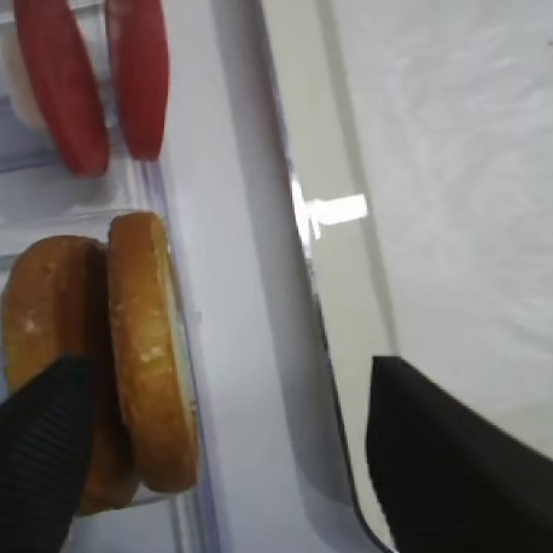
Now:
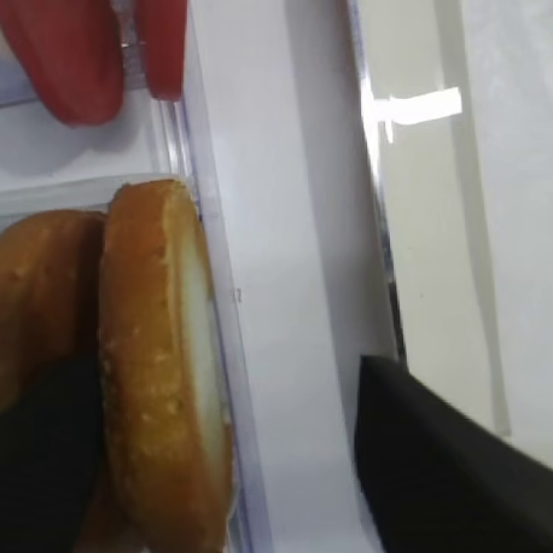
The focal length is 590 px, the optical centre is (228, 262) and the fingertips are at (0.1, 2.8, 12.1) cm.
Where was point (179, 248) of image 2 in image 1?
[162, 252]
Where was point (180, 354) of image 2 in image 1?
[166, 318]
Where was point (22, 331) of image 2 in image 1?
[54, 304]
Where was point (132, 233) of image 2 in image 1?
[131, 236]
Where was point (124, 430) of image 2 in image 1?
[129, 365]
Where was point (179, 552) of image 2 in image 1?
[165, 481]
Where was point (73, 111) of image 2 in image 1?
[78, 161]
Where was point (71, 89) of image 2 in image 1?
[81, 146]
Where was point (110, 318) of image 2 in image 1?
[118, 290]
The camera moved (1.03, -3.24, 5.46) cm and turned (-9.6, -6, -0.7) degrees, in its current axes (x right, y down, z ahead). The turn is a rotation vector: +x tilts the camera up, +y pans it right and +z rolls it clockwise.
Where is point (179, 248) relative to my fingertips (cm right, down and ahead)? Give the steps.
In image 1: (162, 252)
Lens distortion: small
Corrected for the turn = (162, 252) rotated by (9.6, 6, 0.7) degrees = (224, 152)
Disparity in y = 152 − 248 = -96 px
Pixels from centre = 152 − 262 = -110 px
Depth = (focal length × move down − pixels from centre × move ahead) / disparity = (590 × (-3.24) − (-110) × 5.46) / (-96) = (-1911.6 − (-600.6)) / (-96) = -1311 / (-96) = 13.7 cm
Right of the camera = (x − centre x) × depth / focal length = (179 − 228) × 13.7 / 590 = -1.1 cm
Down from the camera = (y − centre y) × depth / focal length = (248 − 262) × 13.7 / 590 = -0.3 cm
Offset = (right, down, depth) − fingertips = (-1.1, -0.3, 13.7) − (0.1, 2.8, 12.1) = (-1.2, -3.1, 1.6) cm
Between the fingers? no
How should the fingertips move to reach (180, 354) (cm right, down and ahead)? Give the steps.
In image 1: (166, 318)
Lens distortion: small
Corrected for the turn = (166, 318) rotated by (9.6, 6, 0.7) degrees = (228, 218)
Disparity in y = 218 − 354 = -136 px
Pixels from centre = 218 − 262 = -44 px
Depth = (focal length × move down − pixels from centre × move ahead) / disparity = (590 × (-3.24) − (-44) × 5.46) / (-136) = (-1911.6 − (-240.24)) / (-136) = -1671.36 / (-136) = 12.3 cm
Right of the camera = (x − centre x) × depth / focal length = (180 − 228) × 12.3 / 590 = -1.0 cm
Down from the camera = (y − centre y) × depth / focal length = (354 − 262) × 12.3 / 590 = 1.9 cm
Offset = (right, down, depth) − fingertips = (-1.0, 1.9, 12.3) − (0.1, 2.8, 12.1) = (-1.1, -0.9, 0.2) cm
Between the fingers? maybe
